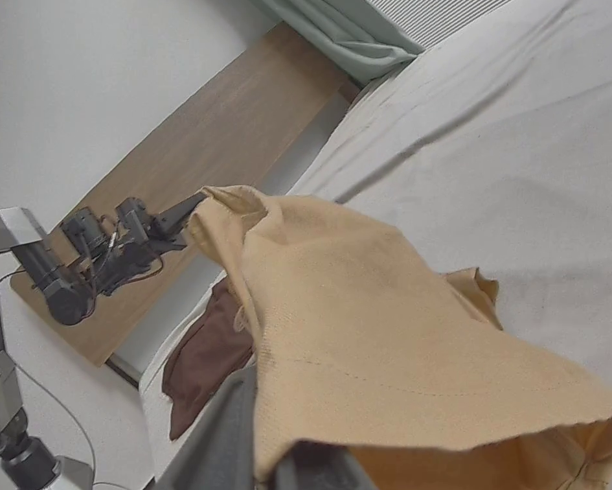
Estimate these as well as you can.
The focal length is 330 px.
<question>Is the spot at pixel (515, 118) nearer to the point the photo was taken from than the spot at pixel (133, 194)? (Y/N)</question>
<answer>Y</answer>
<question>i need the depth for the spot at pixel (423, 157)
Answer in a sentence.</question>
<answer>The distance between the camera and the spot at pixel (423, 157) comes out to 595 mm.</answer>
<question>Give me the depth of the spot at pixel (387, 6). Answer in a sentence.</question>
<answer>The spot at pixel (387, 6) has a depth from the camera of 1073 mm.</answer>
<question>If you stretched a string from the spot at pixel (387, 6) straight to the spot at pixel (200, 70), how long would it be? Answer in a sentence.</question>
<answer>The distance of the spot at pixel (387, 6) from the spot at pixel (200, 70) is about 770 mm.</answer>
